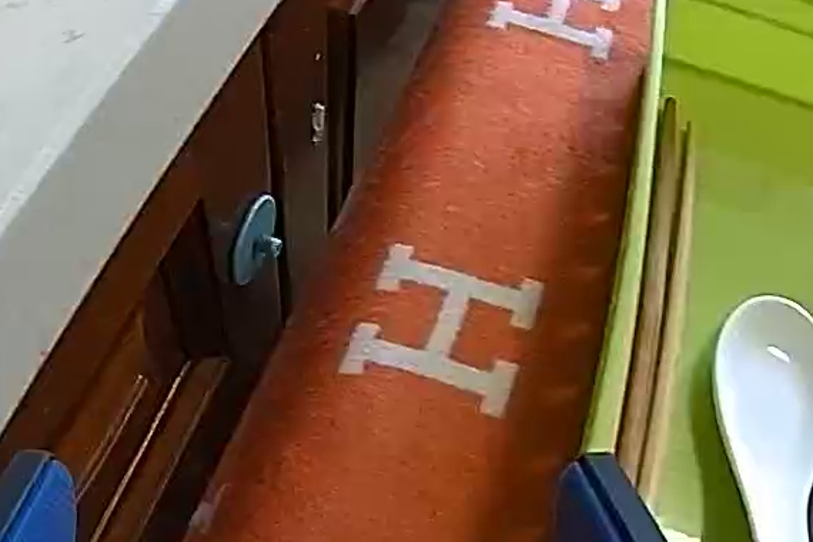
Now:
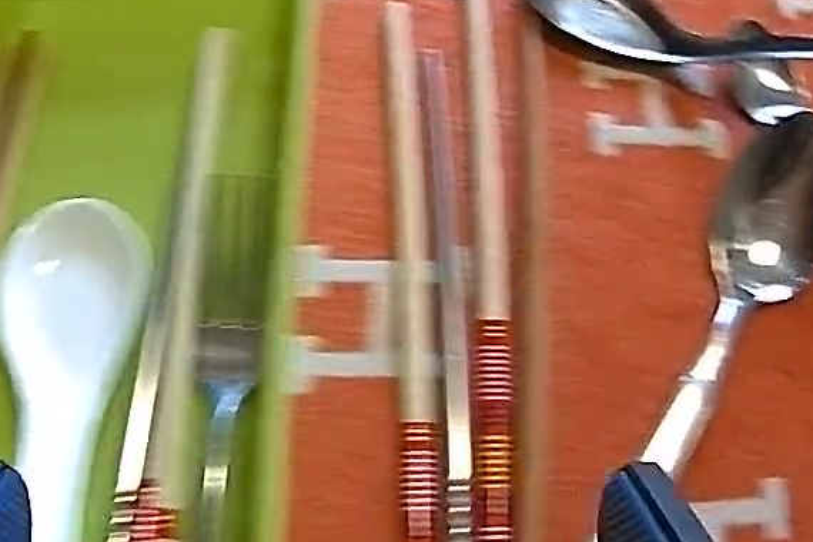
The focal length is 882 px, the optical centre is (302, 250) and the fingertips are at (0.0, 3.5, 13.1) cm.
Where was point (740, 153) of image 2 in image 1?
out of view
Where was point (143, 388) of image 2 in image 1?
out of view
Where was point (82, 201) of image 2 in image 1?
[783, 301]
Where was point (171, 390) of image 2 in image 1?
out of view
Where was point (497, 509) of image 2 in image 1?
out of view
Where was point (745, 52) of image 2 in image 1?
out of view
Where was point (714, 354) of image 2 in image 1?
out of view
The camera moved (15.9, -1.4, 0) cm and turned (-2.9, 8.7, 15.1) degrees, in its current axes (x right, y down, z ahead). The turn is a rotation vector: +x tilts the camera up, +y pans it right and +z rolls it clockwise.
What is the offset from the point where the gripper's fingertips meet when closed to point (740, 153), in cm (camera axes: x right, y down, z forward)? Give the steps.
In image 1: out of view, so can't triangulate
Depth by eye ≈ 24.3 cm
Right of the camera ≈ 13.3 cm
Down from the camera ≈ -3.0 cm
Offset = (right, down, depth) - fingertips = (13.3, -3.0, 24.3) - (0.0, 3.5, 13.1) = (13.3, -6.5, 11.2) cm
Between the fingers? no
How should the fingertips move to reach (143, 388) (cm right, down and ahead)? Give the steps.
In image 1: out of view, so can't triangulate
Depth by eye ≈ 21.7 cm
Right of the camera = (x - centre x) * depth / focal length = (143 - 302) * 21.7 / 882 = -3.9 cm
Down from the camera = (y - centre y) * depth / focal length = (388 - 250) * 21.7 / 882 = 3.4 cm
Offset = (right, down, depth) - fingertips = (-3.9, 3.4, 21.7) - (0.0, 3.5, 13.1) = (-3.9, -0.1, 8.6) cm
Between the fingers? no
